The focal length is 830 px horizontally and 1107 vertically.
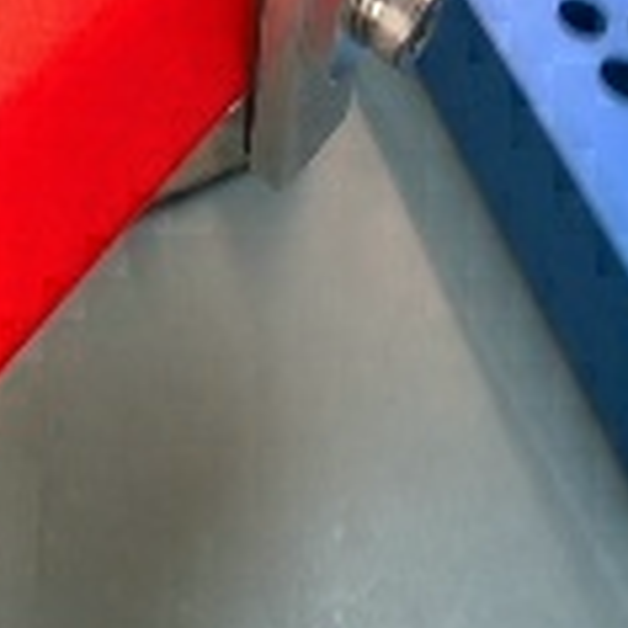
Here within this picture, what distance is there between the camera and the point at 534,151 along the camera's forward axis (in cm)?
31.4

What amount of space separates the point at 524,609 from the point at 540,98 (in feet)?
0.43

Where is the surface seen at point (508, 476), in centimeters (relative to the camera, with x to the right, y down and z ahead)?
(6.4, 4.0, 30.4)

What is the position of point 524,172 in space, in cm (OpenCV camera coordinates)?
(7.6, -4.0, 32.2)

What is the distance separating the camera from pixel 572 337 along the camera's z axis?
0.32 metres

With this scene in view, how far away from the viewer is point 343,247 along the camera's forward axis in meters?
0.34

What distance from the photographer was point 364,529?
0.29 m

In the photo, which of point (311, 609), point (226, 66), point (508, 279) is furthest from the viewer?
point (508, 279)

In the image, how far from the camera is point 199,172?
33.6 cm

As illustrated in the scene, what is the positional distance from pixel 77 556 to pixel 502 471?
14.5 centimetres

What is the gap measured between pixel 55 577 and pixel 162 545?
0.116 ft

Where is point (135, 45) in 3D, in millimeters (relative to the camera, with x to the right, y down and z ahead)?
(-26, -29, 117)

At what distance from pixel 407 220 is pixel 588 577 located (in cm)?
11.5

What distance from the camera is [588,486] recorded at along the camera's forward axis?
307mm

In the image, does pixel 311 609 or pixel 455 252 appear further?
pixel 455 252

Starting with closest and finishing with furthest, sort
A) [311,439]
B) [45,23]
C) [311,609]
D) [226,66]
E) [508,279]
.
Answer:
1. [45,23]
2. [226,66]
3. [311,609]
4. [311,439]
5. [508,279]

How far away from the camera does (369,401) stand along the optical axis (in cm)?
30.9

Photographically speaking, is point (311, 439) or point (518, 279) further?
point (518, 279)

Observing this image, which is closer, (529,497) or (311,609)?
(311,609)

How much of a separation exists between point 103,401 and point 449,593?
0.12m

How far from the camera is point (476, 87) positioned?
33.9 centimetres

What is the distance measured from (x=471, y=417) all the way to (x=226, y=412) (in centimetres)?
8.6

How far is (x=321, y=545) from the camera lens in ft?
0.93
